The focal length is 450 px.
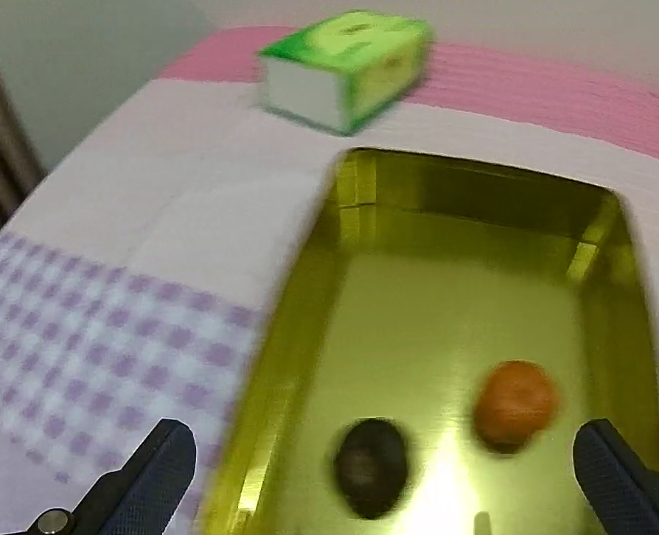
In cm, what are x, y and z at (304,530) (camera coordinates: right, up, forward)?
(-1.4, -11.4, 17.6)

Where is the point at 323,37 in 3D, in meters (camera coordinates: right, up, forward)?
(-0.010, 0.191, 0.345)

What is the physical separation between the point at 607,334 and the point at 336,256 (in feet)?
0.544

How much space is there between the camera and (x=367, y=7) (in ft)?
1.542

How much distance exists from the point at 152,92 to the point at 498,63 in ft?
1.234

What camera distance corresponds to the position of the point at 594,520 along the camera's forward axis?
6.25 inches

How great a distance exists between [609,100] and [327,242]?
348 mm

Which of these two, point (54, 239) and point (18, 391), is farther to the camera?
point (54, 239)

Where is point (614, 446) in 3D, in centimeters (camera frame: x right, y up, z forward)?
(6.2, -4.0, 8.1)

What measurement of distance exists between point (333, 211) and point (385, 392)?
0.344 ft

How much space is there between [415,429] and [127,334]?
0.565 ft

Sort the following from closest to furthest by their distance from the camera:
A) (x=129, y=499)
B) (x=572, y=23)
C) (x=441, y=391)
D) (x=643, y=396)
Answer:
(x=129, y=499) → (x=643, y=396) → (x=441, y=391) → (x=572, y=23)

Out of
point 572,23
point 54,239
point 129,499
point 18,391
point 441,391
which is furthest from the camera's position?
point 572,23

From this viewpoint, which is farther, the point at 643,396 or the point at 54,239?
the point at 54,239

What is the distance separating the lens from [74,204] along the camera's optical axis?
1.116ft

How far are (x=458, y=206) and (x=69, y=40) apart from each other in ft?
2.546

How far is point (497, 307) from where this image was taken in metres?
0.239

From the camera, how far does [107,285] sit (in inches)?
10.95

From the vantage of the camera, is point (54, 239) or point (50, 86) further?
point (50, 86)

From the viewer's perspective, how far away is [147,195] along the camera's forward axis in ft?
1.092

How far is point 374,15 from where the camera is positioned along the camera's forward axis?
380mm

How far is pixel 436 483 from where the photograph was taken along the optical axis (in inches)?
7.22

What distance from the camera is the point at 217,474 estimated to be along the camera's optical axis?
6.04 inches
